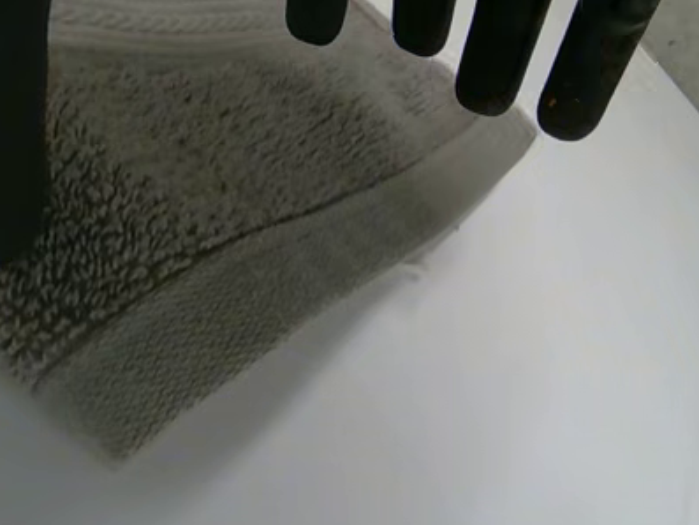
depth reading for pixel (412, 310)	8 inches
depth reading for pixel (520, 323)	9 inches
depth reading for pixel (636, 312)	12 inches
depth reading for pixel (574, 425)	9 inches
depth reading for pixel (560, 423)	9 inches
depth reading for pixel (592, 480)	9 inches
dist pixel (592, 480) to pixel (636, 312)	4 inches
